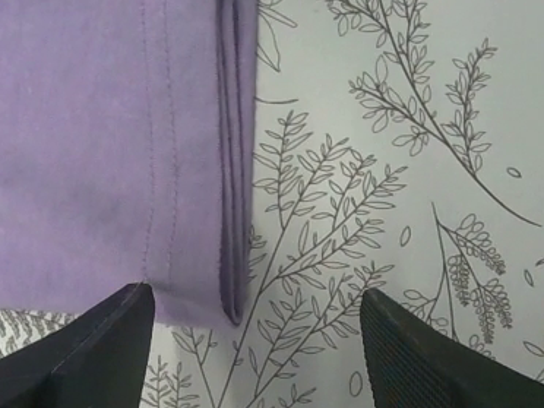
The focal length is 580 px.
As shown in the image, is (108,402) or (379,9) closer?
(108,402)

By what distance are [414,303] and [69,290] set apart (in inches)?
4.10

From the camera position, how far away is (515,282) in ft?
0.533

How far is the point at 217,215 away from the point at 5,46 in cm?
7.9

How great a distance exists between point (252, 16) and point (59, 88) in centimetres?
5.9

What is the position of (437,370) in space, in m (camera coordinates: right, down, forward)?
(0.026, 0.026, 0.088)

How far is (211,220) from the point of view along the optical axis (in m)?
0.166

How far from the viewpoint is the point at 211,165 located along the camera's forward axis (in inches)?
6.41

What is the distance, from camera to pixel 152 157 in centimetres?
16.4

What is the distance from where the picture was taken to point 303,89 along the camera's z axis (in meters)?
0.160

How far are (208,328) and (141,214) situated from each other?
0.040m

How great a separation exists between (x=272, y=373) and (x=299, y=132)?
0.073 m

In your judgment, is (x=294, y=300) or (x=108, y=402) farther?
(x=294, y=300)

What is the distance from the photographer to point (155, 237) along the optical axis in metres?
0.169

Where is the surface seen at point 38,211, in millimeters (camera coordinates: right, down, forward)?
(-71, 2, 171)

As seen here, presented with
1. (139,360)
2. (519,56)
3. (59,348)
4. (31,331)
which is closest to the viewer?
(59,348)

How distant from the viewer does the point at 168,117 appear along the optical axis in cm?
16.2

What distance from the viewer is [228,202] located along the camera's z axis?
16.4 cm

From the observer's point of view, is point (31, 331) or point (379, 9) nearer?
point (379, 9)

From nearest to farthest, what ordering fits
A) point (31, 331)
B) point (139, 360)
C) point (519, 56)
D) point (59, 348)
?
point (59, 348) → point (139, 360) → point (519, 56) → point (31, 331)

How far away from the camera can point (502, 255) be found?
0.531 feet

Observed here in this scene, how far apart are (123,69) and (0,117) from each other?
1.62 inches

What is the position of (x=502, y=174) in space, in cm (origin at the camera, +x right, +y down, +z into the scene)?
(6.3, -0.8, 15.9)
